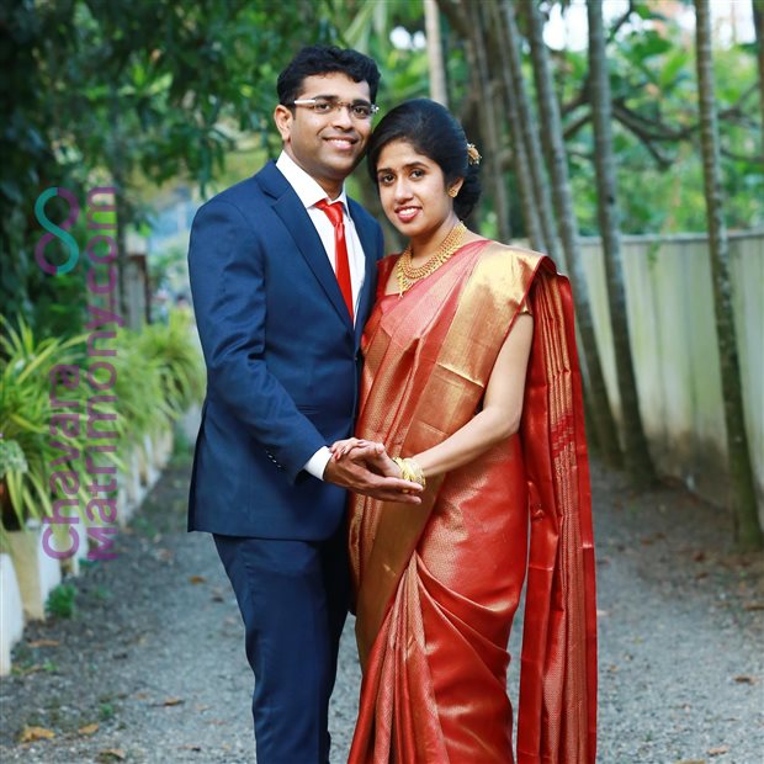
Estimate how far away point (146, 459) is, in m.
9.94
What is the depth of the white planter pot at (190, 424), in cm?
1303.1
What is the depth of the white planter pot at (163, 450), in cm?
1105.5
